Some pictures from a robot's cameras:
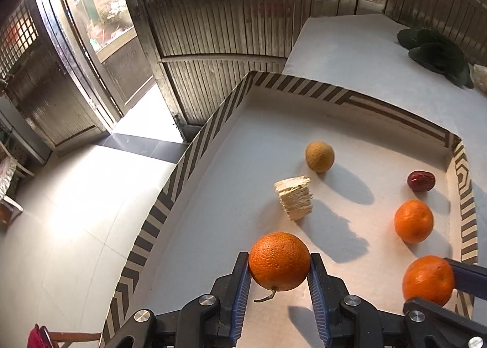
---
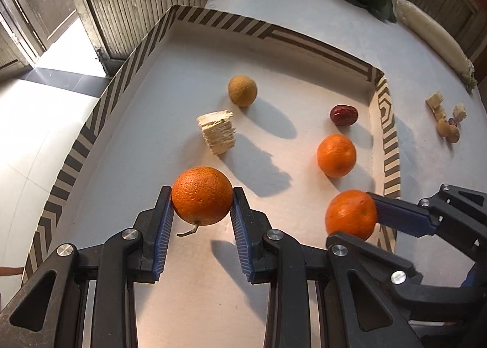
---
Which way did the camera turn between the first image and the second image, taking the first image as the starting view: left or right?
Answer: right
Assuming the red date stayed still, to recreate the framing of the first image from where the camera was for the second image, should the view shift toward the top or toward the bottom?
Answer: toward the top
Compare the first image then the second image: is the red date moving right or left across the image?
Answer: left
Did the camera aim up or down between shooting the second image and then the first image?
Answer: up
